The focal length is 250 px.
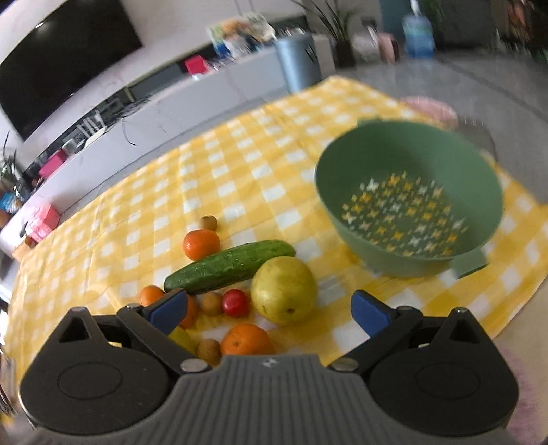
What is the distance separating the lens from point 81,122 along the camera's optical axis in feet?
4.595

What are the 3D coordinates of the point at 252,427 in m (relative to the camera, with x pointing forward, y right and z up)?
(0.037, -0.003, -0.036)

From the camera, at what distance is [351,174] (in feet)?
0.944

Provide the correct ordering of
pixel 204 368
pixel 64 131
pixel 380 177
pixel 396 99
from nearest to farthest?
pixel 204 368 < pixel 380 177 < pixel 396 99 < pixel 64 131

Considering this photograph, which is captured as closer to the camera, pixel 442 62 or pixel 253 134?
pixel 253 134

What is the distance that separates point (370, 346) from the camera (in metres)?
0.063

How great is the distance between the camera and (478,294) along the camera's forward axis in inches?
7.39

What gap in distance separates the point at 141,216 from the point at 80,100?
1.691 m

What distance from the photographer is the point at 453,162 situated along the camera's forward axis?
223 millimetres

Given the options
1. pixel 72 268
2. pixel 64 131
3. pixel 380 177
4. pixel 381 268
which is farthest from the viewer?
pixel 64 131

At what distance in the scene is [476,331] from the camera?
61mm

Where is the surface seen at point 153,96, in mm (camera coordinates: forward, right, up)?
(1487, -814, 929)

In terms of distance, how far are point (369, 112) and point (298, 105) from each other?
160mm

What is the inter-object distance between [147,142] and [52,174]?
845 mm

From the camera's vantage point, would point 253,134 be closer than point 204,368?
No

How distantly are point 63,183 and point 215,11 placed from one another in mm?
1638

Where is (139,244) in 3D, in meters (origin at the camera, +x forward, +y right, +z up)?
(0.377, -0.210, -0.025)

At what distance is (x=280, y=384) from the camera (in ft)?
0.160

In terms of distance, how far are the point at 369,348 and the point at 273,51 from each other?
1.752m

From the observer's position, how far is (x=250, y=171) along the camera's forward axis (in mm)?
403

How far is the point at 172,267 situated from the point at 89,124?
1.818m

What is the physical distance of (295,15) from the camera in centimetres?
140.5
